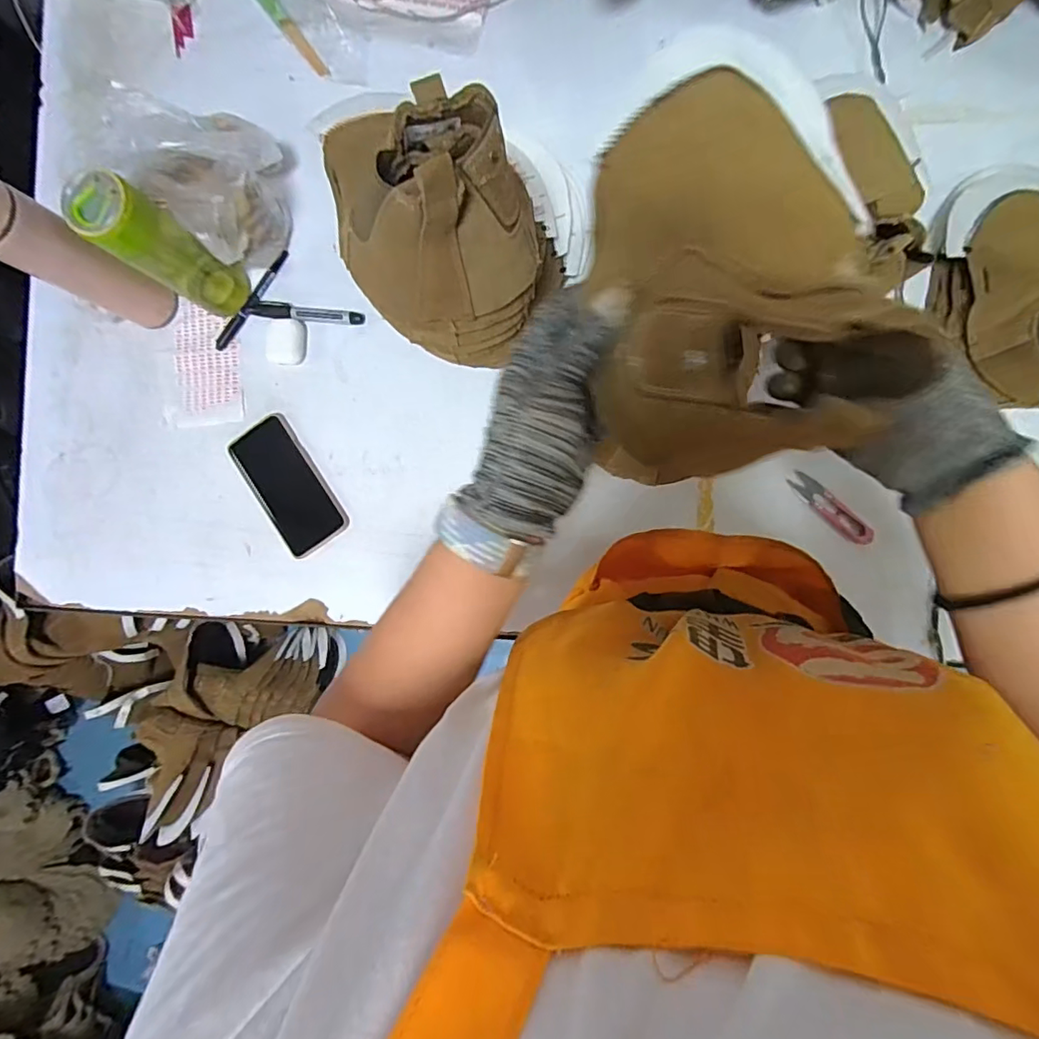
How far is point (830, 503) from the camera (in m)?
0.575
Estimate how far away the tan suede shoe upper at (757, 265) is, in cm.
27.0
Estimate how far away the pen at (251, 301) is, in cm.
65.9
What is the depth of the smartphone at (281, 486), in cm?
64.8
